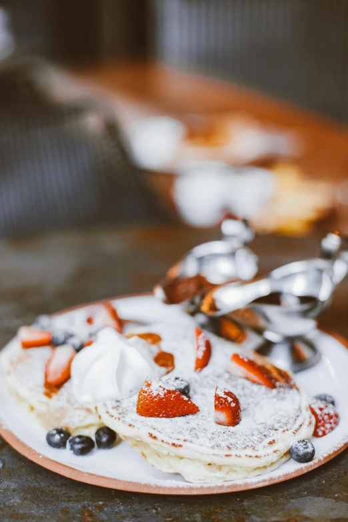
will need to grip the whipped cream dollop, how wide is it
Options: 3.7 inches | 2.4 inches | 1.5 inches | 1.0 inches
2.4 inches
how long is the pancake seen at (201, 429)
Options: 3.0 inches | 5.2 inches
5.2 inches
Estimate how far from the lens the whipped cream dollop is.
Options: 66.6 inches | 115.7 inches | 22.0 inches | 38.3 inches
22.0 inches
